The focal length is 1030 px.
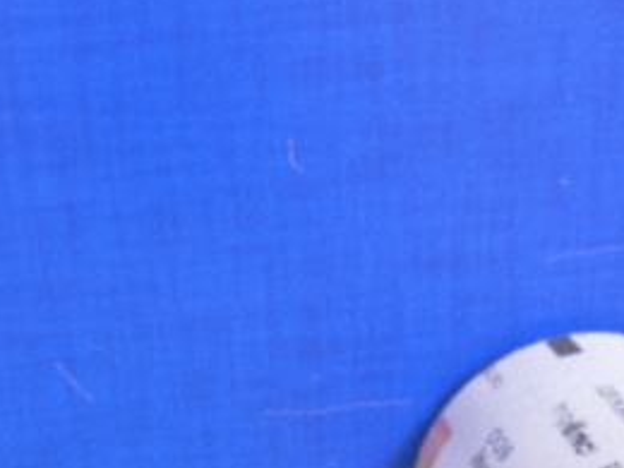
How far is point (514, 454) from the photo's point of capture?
19.5cm

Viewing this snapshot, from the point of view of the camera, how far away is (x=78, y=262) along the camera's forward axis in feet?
0.683

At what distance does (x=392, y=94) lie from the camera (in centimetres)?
20.8

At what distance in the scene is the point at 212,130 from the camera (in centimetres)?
20.5

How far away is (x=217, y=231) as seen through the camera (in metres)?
0.211
